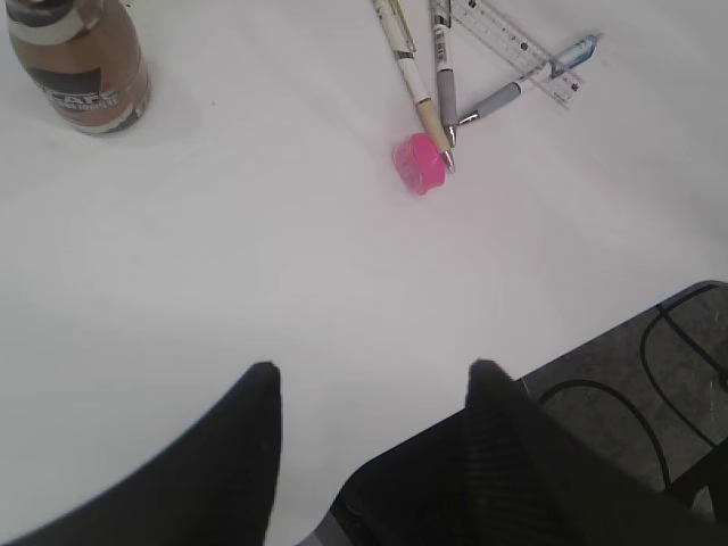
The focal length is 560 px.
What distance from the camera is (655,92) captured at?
0.46 m

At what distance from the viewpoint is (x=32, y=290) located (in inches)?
12.96

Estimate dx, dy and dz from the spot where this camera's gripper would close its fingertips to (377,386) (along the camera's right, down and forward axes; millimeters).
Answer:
(5, 57, 255)

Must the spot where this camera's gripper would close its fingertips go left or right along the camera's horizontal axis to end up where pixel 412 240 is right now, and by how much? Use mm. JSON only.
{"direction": "right", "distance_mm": 30}

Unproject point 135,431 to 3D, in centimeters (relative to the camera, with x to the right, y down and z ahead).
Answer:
(-13.7, 10.6, 33.6)

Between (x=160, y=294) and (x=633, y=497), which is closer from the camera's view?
(x=633, y=497)

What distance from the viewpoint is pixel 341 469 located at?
365 mm

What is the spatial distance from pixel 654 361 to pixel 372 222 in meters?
1.30

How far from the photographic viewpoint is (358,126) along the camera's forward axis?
0.39 metres

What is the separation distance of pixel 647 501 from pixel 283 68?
36.0cm

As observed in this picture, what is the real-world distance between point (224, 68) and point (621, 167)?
0.31 metres

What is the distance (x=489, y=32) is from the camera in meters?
0.42

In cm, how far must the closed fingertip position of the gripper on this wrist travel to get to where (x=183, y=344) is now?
25.5

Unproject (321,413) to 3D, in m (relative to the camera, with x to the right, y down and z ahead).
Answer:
(-0.029, 0.104, 0.365)

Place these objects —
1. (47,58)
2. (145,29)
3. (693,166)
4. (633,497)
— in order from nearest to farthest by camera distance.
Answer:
(633,497)
(47,58)
(145,29)
(693,166)

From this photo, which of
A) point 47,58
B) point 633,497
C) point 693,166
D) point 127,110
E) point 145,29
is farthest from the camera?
point 693,166

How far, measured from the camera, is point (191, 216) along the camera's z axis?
1.168 feet

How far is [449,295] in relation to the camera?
39.5 cm

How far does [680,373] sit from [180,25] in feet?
4.88

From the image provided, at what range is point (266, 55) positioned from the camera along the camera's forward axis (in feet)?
1.24

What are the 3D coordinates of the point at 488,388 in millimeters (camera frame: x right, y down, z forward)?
(23, 25, 103)

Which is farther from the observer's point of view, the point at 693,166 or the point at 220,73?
the point at 693,166

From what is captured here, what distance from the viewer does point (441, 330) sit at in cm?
39.1

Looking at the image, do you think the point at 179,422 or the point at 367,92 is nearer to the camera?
the point at 179,422

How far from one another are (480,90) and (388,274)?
156 millimetres

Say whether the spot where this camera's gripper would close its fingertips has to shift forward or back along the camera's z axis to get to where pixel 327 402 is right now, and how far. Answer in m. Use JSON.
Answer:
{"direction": "forward", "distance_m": 0.246}

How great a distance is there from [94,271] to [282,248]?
0.11 metres
